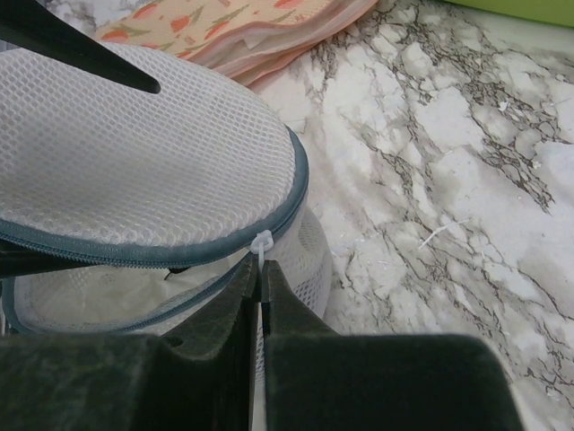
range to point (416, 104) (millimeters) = 325
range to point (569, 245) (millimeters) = 255
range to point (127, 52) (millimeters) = 174
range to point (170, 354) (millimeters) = 35
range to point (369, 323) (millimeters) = 267
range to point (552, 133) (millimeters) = 286
